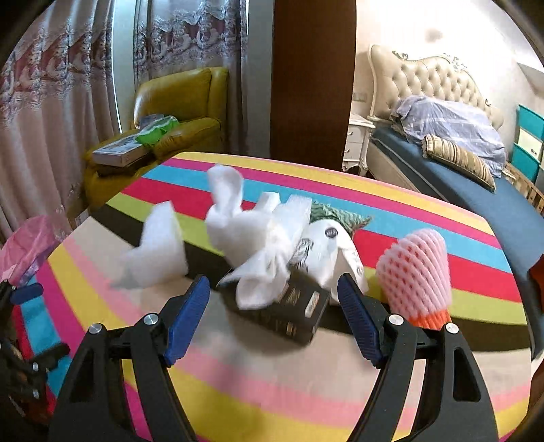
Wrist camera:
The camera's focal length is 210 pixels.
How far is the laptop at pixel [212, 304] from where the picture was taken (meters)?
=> There isn't a laptop in this view.
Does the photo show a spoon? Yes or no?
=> No
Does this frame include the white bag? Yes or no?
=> Yes
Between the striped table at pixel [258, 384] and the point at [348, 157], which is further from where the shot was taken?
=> The point at [348, 157]
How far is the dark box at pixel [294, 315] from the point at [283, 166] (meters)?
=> 0.333 metres
